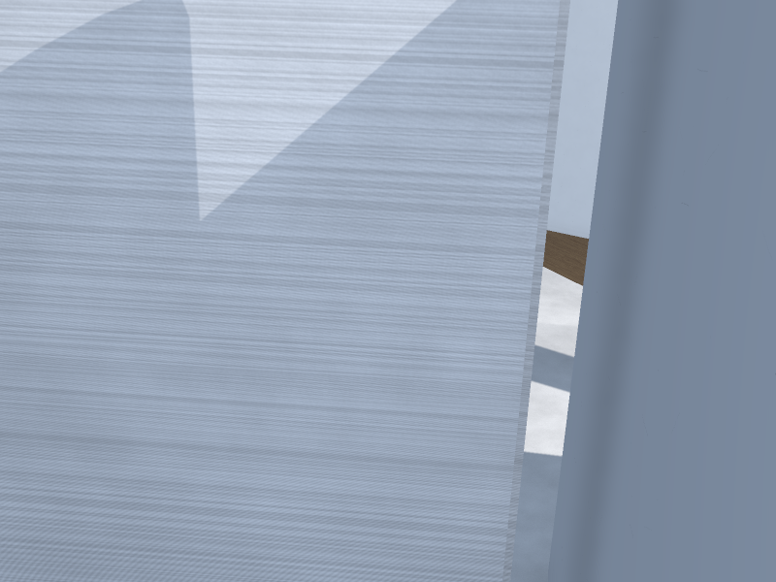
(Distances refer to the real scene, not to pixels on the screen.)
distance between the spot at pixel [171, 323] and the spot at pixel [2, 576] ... 5 in
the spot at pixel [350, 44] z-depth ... 10 in
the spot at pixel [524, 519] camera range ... 24 in
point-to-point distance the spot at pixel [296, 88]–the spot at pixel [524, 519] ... 17 in
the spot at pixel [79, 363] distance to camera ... 11 in
